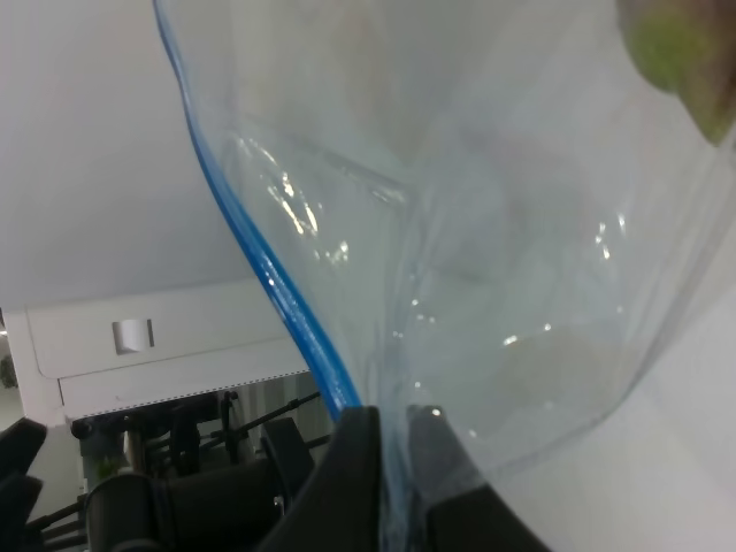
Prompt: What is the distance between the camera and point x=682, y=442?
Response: It's about 23.1 cm away.

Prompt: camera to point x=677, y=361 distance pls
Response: 23.2 cm, roughly.

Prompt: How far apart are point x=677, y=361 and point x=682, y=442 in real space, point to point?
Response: Approximately 2.6 cm.

